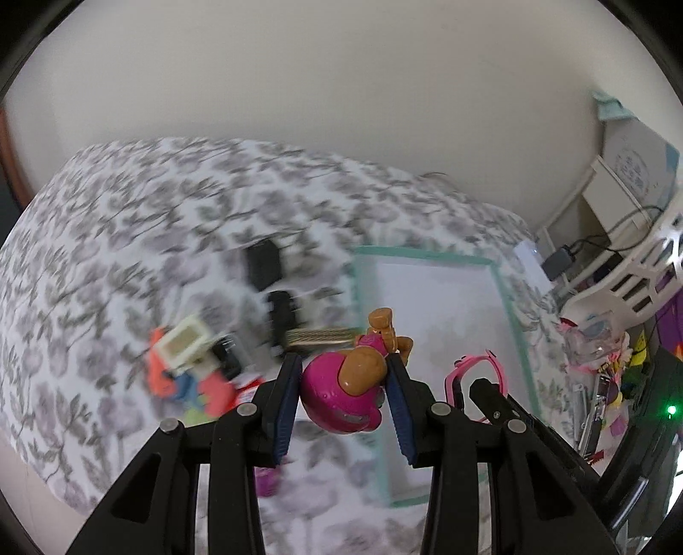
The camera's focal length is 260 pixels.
Operator: What is the distance between the camera and the cream clip seen at (183, 346), in millimeters? Digits only.
Robot: 199
Operator: How far is the surface at (212, 147) from me, looking through this camera, in millimeters? Digits only.
Robot: 421
Operator: Which sits closer to the camera, the surface at (467, 119) or the patterned comb seen at (320, 335), in this frame?
Robot: patterned comb seen at (320, 335)
Operator: Next, the distance between the patterned comb seen at (320, 335) and the surface at (467, 119). Give it in millimeters. Digits only.
Robot: 491
